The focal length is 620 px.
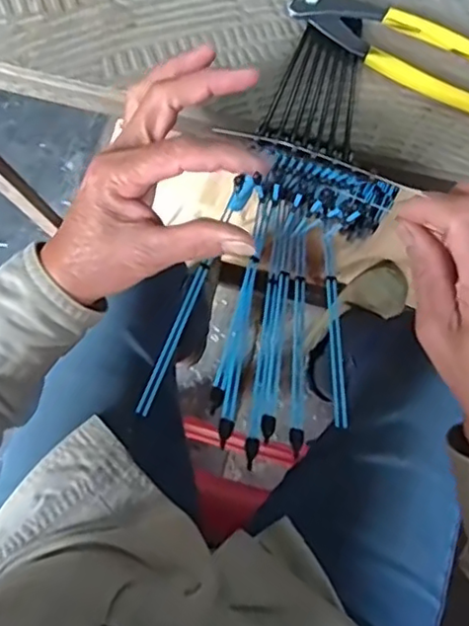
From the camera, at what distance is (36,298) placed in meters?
0.328

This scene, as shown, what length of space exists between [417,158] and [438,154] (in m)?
0.014

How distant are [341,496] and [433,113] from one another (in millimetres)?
324

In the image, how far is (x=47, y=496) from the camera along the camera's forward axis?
0.512 metres

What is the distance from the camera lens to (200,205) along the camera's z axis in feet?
3.116

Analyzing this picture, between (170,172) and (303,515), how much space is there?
0.361 m

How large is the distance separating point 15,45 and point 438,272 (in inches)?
11.70

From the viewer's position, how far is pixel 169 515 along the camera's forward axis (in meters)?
0.494

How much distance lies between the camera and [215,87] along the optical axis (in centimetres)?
29.5

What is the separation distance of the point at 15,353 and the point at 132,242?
0.298ft

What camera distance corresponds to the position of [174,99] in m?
0.297

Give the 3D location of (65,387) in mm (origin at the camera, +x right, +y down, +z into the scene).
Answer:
(-142, 59, 548)

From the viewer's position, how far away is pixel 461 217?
0.263m

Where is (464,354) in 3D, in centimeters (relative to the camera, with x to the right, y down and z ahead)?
(10.3, 1.7, 28.0)

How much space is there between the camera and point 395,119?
0.373 metres

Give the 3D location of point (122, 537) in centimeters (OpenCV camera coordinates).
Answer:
(-7.8, 15.5, 47.5)

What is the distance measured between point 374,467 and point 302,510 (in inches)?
2.82

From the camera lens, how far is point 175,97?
297 mm
